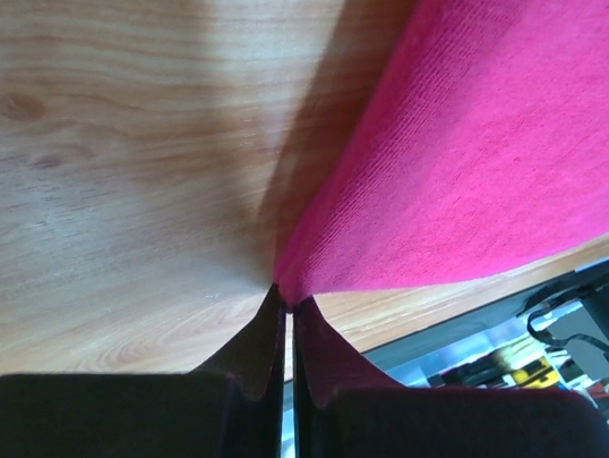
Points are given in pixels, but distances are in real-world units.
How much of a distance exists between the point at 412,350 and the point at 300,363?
354 mm

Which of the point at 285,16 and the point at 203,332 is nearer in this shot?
the point at 285,16

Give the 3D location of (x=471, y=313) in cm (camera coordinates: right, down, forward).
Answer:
(14.1, 7.1, 37.5)

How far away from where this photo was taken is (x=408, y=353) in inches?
16.32

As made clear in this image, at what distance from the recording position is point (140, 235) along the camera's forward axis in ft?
0.305

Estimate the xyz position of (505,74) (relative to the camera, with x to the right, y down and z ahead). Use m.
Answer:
(0.038, -0.029, 0.084)

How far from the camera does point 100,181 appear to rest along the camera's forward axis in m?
0.075

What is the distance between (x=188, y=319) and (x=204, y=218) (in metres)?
0.060

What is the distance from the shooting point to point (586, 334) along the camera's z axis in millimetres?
463

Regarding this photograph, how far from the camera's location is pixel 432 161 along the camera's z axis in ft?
0.333

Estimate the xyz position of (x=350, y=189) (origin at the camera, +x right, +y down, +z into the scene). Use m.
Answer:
(0.010, -0.009, 0.100)

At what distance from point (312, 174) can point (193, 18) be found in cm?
4.8

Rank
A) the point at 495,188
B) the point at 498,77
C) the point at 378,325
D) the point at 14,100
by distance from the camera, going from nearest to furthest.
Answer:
the point at 14,100 → the point at 498,77 → the point at 495,188 → the point at 378,325

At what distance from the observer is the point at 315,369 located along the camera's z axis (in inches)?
3.09

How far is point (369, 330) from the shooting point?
0.919 ft

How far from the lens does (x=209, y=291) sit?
0.132m

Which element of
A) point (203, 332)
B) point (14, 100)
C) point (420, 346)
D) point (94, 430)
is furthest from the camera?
point (420, 346)

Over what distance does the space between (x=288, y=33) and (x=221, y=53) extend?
1.0cm

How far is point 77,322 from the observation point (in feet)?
0.378

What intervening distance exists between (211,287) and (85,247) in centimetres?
4.7

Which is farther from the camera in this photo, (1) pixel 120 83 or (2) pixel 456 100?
(2) pixel 456 100

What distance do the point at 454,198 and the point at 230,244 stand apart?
0.200 feet
